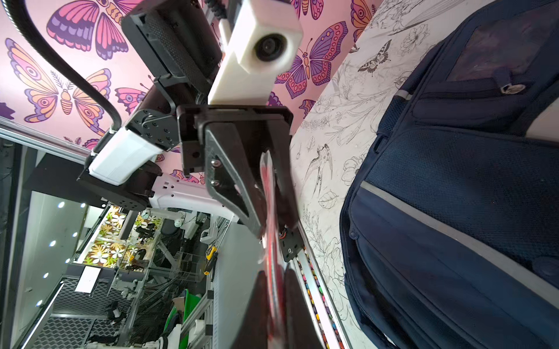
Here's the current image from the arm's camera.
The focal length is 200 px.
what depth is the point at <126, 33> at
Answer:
0.166m
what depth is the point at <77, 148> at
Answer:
0.649m
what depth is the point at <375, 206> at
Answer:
0.261m
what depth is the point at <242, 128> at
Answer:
0.159m
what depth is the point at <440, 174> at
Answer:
0.212m
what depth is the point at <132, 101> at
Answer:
0.608m
